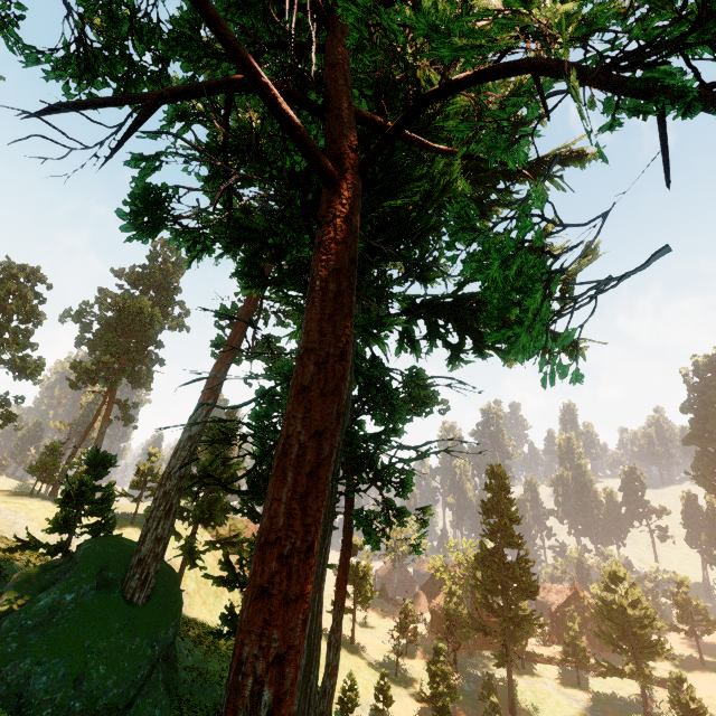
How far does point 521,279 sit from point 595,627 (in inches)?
3097

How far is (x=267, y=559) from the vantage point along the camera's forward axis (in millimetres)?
2451

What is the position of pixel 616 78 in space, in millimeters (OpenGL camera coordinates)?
(1626, 1753, -2248)

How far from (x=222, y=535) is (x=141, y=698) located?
104ft

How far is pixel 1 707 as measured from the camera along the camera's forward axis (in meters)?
13.2

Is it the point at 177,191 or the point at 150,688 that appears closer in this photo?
the point at 177,191

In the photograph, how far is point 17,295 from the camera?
116 ft

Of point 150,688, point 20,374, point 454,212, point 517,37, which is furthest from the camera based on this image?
point 20,374

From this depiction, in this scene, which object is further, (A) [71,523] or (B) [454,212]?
(A) [71,523]

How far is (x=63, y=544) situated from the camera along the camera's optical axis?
2191 centimetres

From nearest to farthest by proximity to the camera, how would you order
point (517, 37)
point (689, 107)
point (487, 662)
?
point (689, 107) → point (517, 37) → point (487, 662)

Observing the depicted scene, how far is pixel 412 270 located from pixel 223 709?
4.03m

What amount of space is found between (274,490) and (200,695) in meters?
28.1

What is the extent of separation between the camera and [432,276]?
37.2ft

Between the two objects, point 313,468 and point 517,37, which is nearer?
point 313,468

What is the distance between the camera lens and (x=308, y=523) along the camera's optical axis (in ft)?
8.46

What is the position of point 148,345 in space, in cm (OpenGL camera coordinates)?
(-3318, 203, -5662)

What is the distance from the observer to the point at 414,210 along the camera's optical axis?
10.6m

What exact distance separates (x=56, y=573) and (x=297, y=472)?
25.2 meters

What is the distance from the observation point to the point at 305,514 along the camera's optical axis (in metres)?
2.59

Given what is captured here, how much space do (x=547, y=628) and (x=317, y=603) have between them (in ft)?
258

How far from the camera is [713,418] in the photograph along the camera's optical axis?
7631 cm

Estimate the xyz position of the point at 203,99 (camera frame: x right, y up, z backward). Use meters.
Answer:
(-2.62, 4.38, -6.06)
